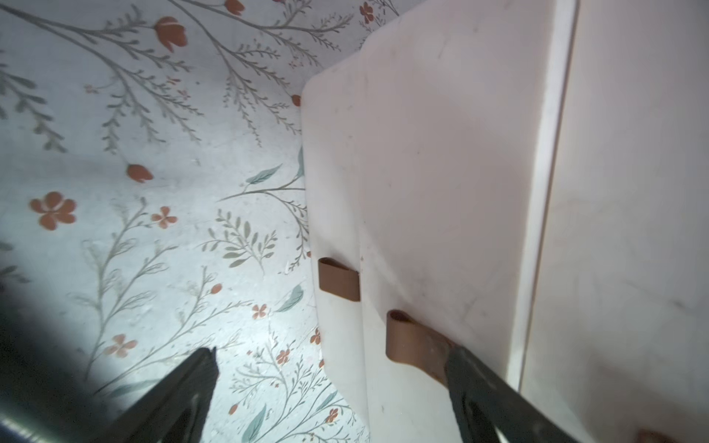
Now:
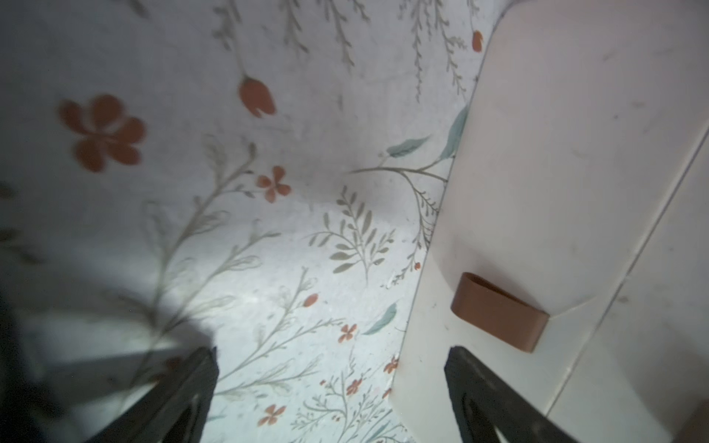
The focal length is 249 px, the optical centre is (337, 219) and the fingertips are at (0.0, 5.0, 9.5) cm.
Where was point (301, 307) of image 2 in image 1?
[210, 294]
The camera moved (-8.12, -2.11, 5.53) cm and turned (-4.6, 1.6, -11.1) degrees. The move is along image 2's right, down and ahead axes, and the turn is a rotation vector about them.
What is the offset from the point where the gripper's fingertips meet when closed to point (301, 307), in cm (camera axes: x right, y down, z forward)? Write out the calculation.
In image 1: (210, 294)
Lens distortion: small
Corrected for the turn = (210, 294) rotated by (4.6, -1.6, 11.1) degrees = (193, 248)
Disparity in x = 193 - 301 = -108 px
Pixels from centre = 193 - 337 = -144 px
Depth = (focal length · move right - pixels from centre · move ahead) / disparity = (249 · (-8.12) - (-144) · 5.53) / (-108) = (-2021.88 - (-796.32)) / (-108) = -1225.56 / (-108) = 11.3 cm
Right of the camera ≈ -1.6 cm
Down from the camera ≈ 3.8 cm
From the fingertips = (right, down, depth) - fingertips = (-1.6, 3.8, 11.3) - (0.0, 5.0, 9.5) = (-1.6, -1.2, 1.8) cm
Would closing now pinch that exact spot? no
